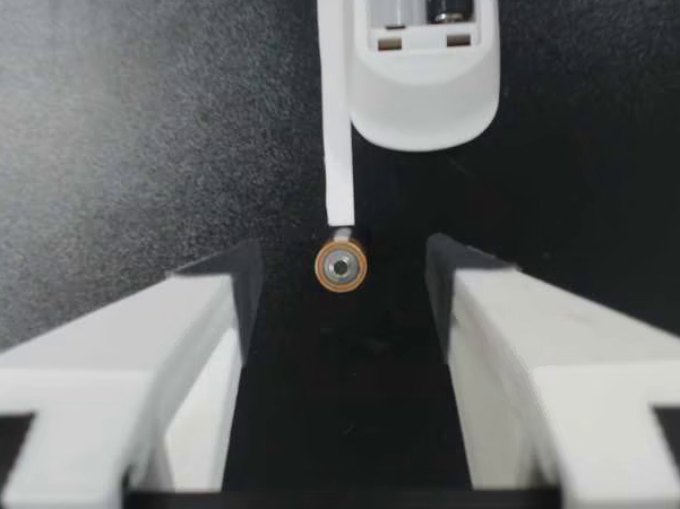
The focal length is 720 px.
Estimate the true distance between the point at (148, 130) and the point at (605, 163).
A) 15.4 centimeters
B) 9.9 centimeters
A
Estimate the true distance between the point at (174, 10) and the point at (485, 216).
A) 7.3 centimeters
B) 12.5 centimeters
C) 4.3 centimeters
B
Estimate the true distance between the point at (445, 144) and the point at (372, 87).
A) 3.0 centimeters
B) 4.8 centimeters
A
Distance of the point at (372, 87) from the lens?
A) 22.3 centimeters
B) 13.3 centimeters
A
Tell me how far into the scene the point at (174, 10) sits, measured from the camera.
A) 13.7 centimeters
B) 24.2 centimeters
B
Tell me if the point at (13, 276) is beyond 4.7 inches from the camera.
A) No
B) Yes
B
